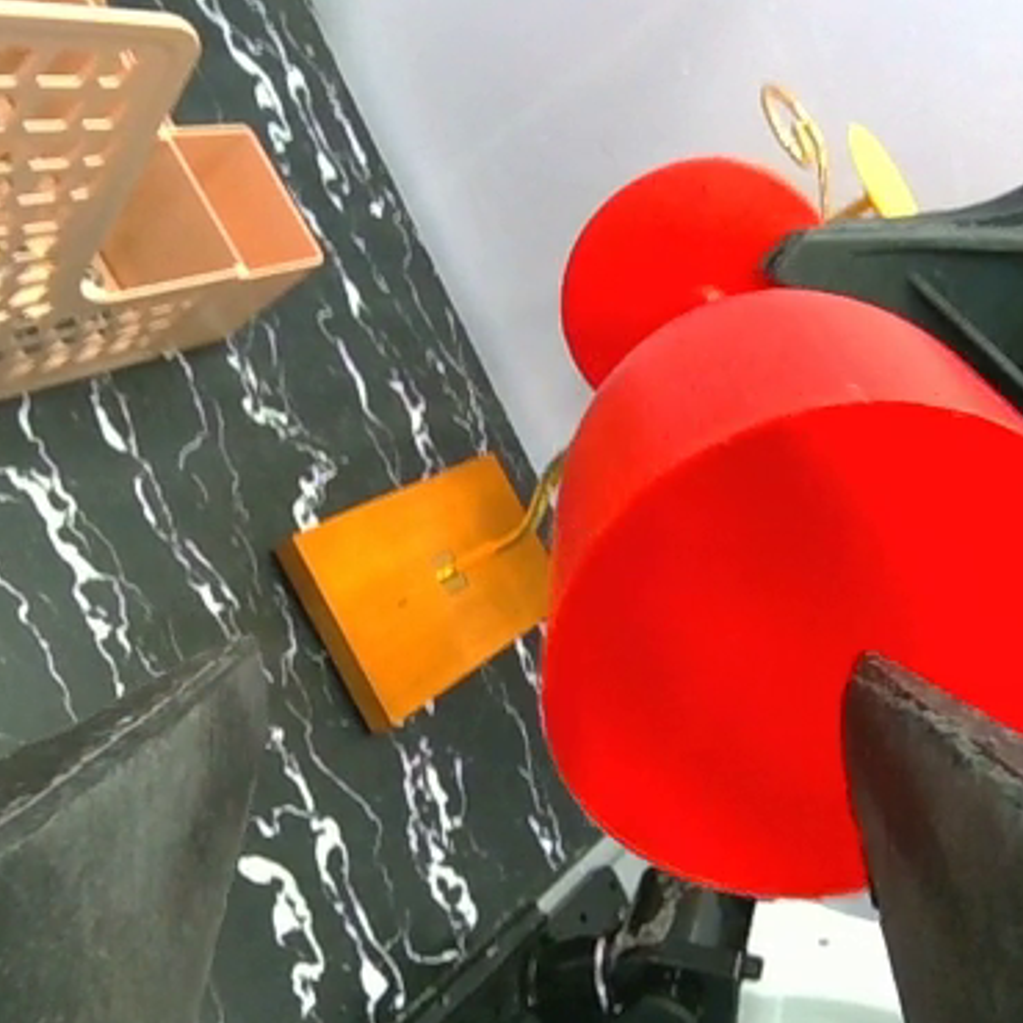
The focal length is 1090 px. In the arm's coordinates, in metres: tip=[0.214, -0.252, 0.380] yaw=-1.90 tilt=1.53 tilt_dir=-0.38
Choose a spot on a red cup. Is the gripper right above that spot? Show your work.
Red cup: at (700, 554)
Going straight down, the gripper lands at: (547, 673)
Error right in the image ~ 0.010 m
Error up in the image ~ 0.017 m
Image right, in the arm's axes = (cos(yaw), sin(yaw)) = (cos(-1.90), sin(-1.90)) = (-0.323, -0.946)
Image up, in the arm's axes = (-sin(yaw), cos(yaw)) = (0.946, -0.323)
Move = error right * image right + error up * image up = 0.010 * (-0.323, -0.946) + 0.017 * (0.946, -0.323) = (0.013, -0.015) m
Target = tip + move = (0.214, -0.252) + (0.013, -0.015) = (0.227, -0.267) m
Distance to move = sqrt(0.013**2 + (-0.015)**2) = 0.01985 m
Lined up (within 0.02 m)? 0.01985 < 0.02, so yes
